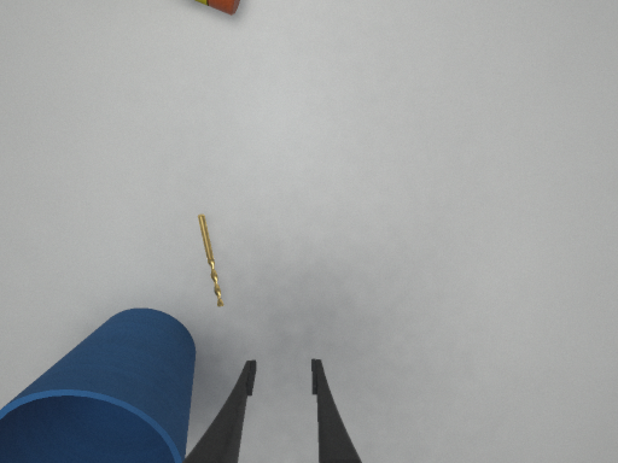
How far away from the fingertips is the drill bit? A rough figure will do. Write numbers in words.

ninety-seven millimetres

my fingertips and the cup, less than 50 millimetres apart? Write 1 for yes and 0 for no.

0

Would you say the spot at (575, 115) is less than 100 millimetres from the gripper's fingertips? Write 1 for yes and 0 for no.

0

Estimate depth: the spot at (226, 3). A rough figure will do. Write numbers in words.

one hundred eighty-two millimetres

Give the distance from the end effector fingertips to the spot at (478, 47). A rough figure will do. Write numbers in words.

one hundred seventy-three millimetres

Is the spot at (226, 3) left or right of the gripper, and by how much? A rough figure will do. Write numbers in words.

left by twenty-six millimetres

